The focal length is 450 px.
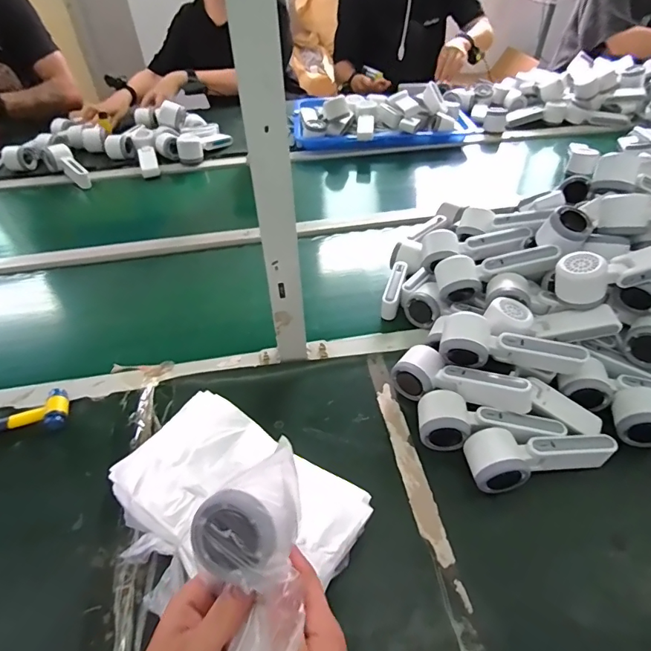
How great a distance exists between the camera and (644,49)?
4.761ft

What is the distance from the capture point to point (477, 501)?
50.8 cm

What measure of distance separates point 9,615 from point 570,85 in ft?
5.363

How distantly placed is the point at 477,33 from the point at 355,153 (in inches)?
27.56

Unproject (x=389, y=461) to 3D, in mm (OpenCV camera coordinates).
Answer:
(76, 163, 537)

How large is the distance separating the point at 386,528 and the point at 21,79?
5.453 feet

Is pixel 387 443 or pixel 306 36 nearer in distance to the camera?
pixel 387 443

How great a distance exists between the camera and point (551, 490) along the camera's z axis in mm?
504

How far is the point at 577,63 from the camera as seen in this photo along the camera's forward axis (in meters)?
1.347

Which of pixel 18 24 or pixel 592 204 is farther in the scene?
pixel 18 24

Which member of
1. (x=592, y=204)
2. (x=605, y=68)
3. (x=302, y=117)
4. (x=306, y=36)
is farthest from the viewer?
(x=306, y=36)

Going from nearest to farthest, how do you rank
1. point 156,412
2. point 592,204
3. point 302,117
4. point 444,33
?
1. point 156,412
2. point 592,204
3. point 302,117
4. point 444,33

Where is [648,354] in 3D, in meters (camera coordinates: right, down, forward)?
(0.402, 0.036, 0.555)

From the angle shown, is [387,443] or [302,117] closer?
[387,443]

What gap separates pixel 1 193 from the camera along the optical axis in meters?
1.117

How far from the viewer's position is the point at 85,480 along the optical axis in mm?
531

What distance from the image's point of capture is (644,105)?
1.207 meters

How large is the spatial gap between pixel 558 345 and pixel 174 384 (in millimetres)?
489

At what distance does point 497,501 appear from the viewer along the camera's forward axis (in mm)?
504

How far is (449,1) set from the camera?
4.883 ft

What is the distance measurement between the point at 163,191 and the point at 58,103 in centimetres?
51.3

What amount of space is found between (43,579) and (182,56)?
5.122 feet

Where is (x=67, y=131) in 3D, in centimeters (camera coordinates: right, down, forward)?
(-68.7, -51.7, 119.1)
